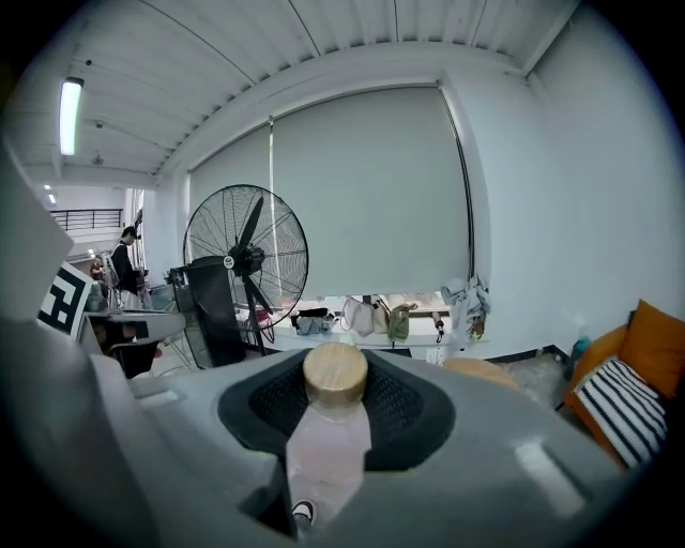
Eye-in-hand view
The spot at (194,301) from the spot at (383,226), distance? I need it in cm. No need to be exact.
About 162 cm.
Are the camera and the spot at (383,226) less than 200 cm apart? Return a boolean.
True
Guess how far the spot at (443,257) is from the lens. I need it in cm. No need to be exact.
About 116 cm.
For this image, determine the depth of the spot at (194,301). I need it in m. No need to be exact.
About 1.02 m.
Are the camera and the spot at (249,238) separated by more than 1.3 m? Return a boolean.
False
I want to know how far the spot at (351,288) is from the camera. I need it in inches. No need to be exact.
About 55 in.
